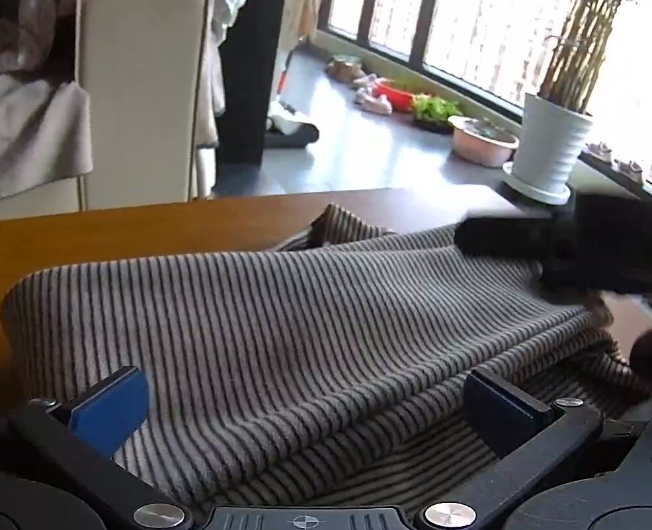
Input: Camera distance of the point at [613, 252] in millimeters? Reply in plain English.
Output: 142 millimeters or so.
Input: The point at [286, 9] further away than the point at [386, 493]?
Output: Yes.
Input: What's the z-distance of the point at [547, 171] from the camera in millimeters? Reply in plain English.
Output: The point at [547, 171] sits about 1827 millimeters away.
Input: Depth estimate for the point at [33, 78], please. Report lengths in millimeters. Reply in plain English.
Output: Maybe 748 millimeters.
